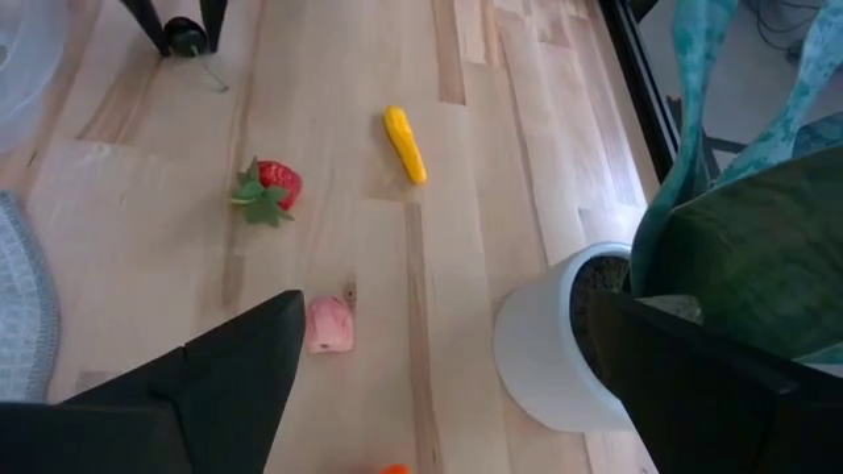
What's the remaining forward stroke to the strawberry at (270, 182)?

13.8 cm more.

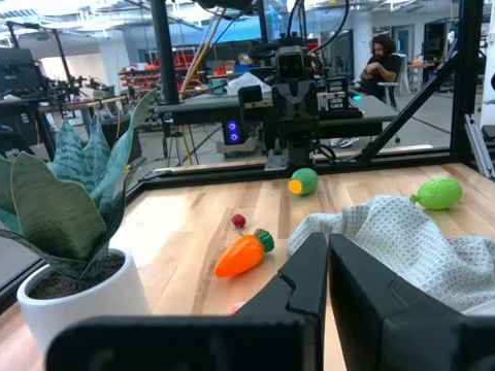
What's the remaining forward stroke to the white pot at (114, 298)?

20.7 cm more.

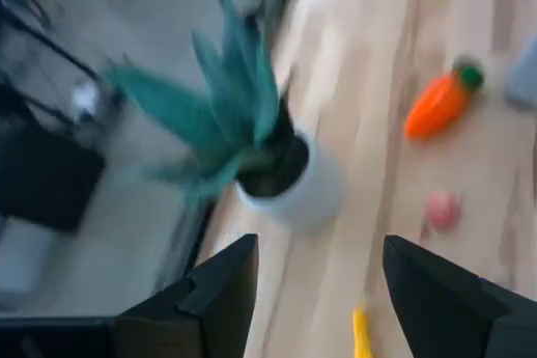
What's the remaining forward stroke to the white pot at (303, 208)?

22.4 cm more.

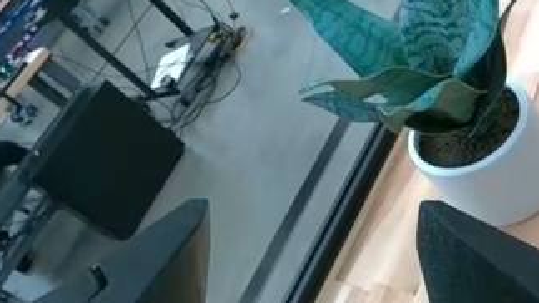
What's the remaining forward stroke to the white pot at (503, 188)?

25.5 cm more.

